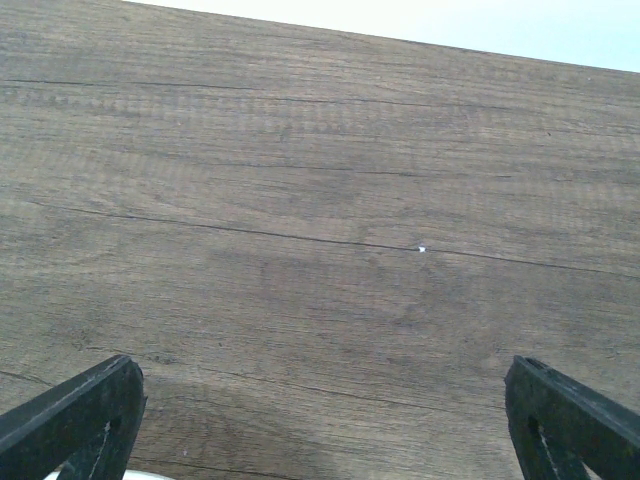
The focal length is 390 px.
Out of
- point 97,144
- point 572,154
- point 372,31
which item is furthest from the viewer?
point 372,31

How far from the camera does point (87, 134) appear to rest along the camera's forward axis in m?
0.239

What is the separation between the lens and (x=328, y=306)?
0.209 m

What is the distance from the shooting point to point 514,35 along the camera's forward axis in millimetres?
279

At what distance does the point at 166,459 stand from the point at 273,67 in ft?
0.796

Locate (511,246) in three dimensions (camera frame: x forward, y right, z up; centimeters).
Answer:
(23.1, 11.5, -0.4)

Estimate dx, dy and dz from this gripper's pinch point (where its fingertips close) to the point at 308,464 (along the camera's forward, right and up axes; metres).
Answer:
(0.085, -0.006, -0.070)

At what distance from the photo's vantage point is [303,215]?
229mm

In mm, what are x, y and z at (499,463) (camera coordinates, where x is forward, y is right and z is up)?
(186, 87, -108)

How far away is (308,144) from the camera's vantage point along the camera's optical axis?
0.248 metres

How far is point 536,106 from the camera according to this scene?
10.78 inches

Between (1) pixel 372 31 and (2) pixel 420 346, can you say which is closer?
(2) pixel 420 346

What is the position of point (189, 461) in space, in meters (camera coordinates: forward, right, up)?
(0.177, -0.059, -0.102)

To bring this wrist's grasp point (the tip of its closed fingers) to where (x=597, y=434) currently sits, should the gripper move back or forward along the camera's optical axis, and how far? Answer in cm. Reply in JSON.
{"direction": "back", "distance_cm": 3.1}

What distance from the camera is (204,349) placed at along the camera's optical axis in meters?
0.196

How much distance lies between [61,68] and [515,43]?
0.319m

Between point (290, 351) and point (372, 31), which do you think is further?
point (372, 31)

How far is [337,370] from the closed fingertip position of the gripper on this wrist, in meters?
0.107

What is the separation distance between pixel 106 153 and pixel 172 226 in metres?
0.066

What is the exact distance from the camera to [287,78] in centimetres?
26.7

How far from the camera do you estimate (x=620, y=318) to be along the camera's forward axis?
21.8cm

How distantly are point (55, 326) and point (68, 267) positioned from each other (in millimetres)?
31

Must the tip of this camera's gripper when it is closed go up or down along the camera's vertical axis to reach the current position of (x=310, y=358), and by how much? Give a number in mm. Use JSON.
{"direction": "down", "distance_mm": 26}

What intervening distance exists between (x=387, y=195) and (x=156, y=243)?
13.7 cm

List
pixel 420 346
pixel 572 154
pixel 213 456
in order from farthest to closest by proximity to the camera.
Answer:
pixel 572 154
pixel 420 346
pixel 213 456

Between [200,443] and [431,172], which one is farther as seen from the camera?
[431,172]
